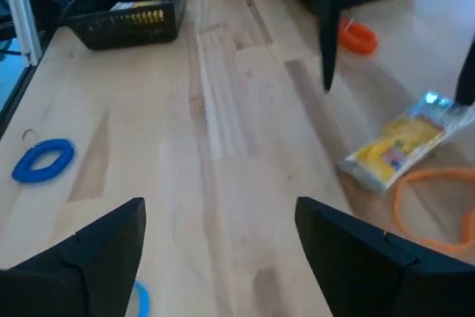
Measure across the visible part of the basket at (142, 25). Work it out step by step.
Actual size ≈ 14.4 cm
Edges: (66, 25), (179, 25)
Apparent size = 179 - 66 = 113 px
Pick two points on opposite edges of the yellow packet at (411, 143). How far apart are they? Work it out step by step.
Actual size ≈ 3.2 cm
Edges: (393, 121), (422, 157)
Apparent size = √((422 - 393)² + (157 - 121)²) = 46 px
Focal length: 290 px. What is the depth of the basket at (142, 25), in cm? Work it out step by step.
Distance = focal length × actual size / apparent size = 290 × 14.4 / 113 = 37.0 cm
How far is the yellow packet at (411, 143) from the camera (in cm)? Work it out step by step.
Distance = focal length × actual size / apparent size = 290 × 3.2 / 46 = 20.2 cm
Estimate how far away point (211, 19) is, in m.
0.389
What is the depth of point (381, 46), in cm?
28.8
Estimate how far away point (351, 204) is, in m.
0.192
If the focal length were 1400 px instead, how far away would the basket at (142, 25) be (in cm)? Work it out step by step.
Distance = focal length × actual size / apparent size = 1400 × 14.4 / 113 = 178.4 cm
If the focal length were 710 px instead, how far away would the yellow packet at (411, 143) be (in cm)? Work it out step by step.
Distance = focal length × actual size / apparent size = 710 × 3.2 / 46 = 49.4 cm
